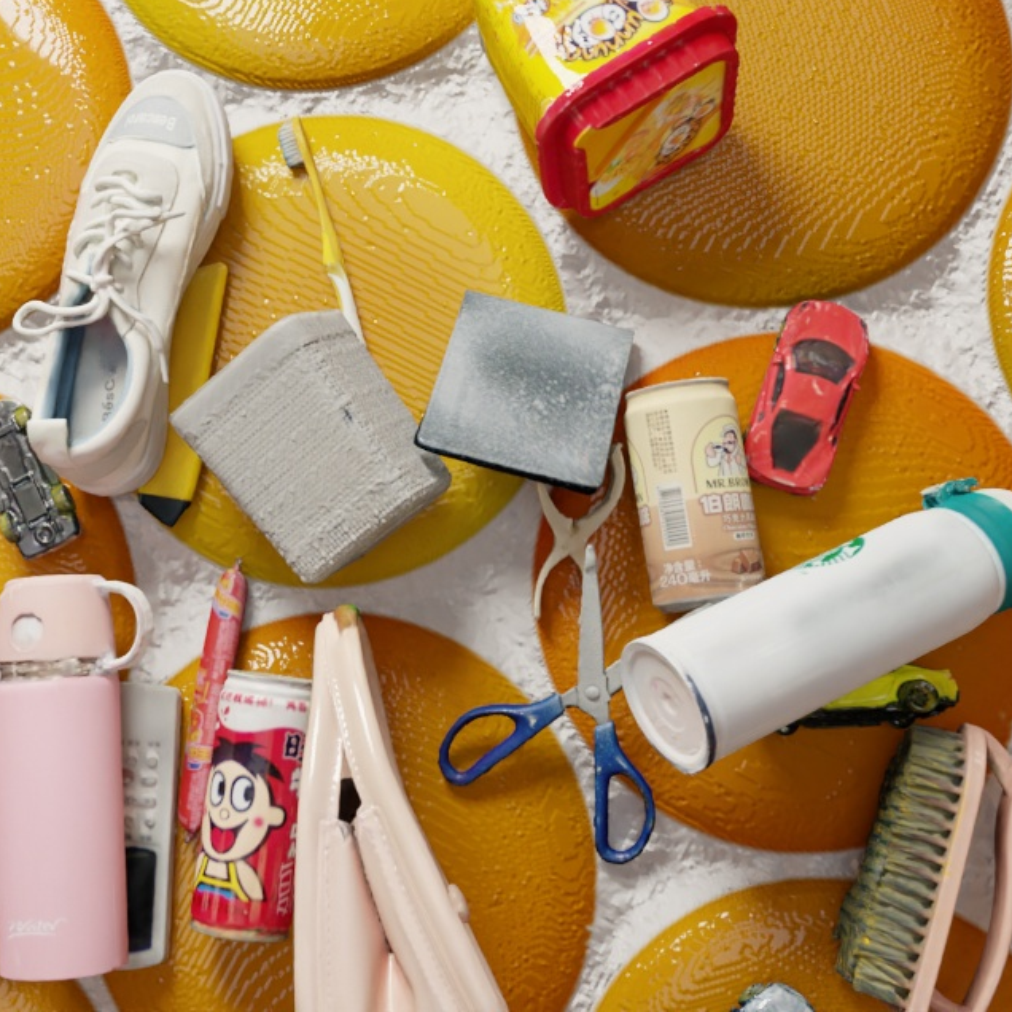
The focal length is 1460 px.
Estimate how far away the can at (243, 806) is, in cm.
76.4
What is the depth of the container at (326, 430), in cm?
76.2
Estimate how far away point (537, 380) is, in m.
0.761
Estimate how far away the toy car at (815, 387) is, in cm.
77.6
